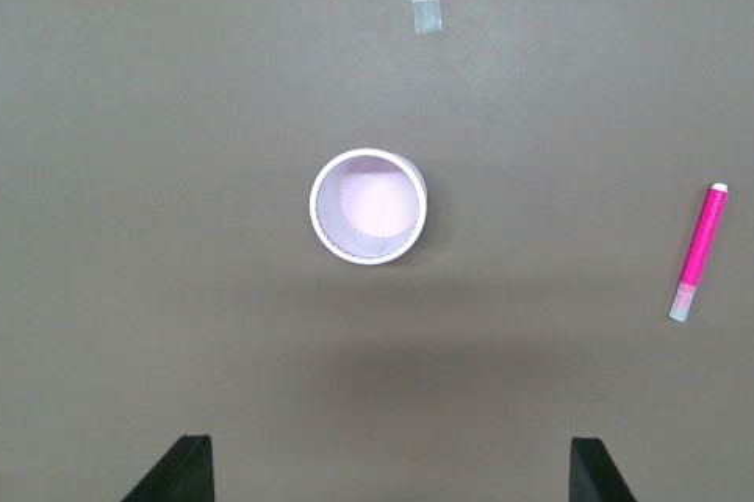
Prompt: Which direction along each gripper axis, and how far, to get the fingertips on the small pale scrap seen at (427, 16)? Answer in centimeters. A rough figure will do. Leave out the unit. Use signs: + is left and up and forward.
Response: (-1, +21, +39)

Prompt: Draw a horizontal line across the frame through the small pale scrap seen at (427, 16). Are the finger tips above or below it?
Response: below

